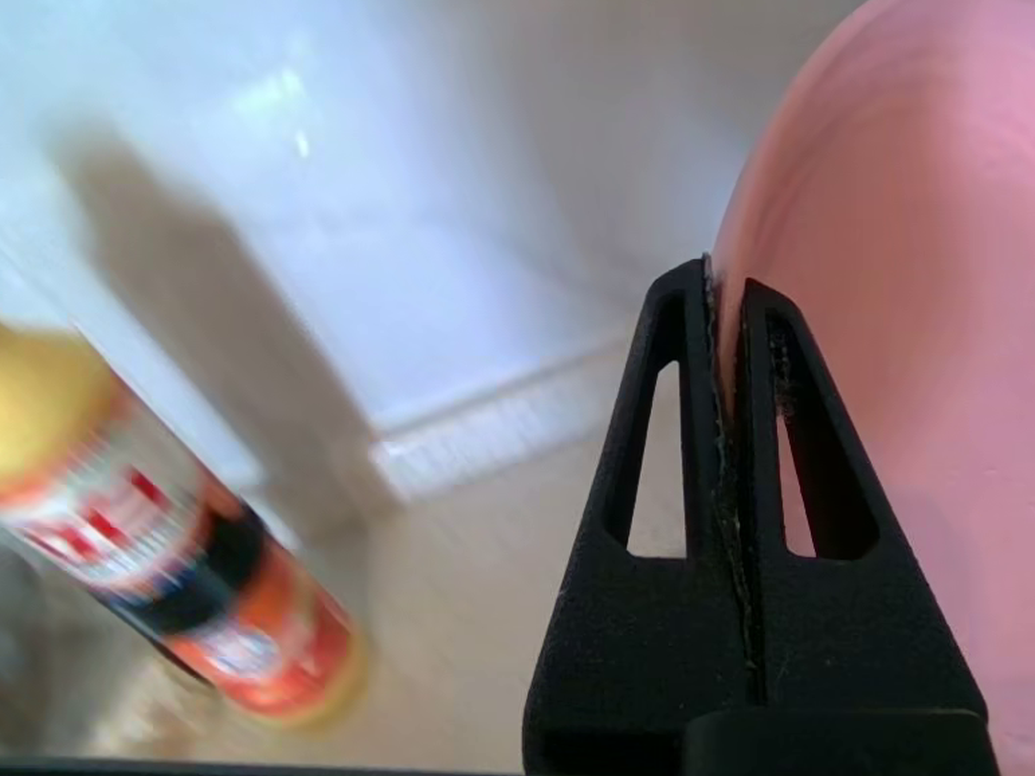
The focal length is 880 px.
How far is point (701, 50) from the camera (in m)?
0.384
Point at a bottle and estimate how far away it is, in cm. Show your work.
Position in the image: (38, 435)
Opposite edges: (60, 565), (164, 426)
Span in pixels = sqrt((164 - 60)**2 + (565 - 426)**2) = 174 px
Real span ~ 5.3 cm
Distance from the camera = focal length * real span / span in pixels = 880 * 5.3 / 174 = 26.8 cm
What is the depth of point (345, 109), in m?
0.357
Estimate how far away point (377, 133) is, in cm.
36.7
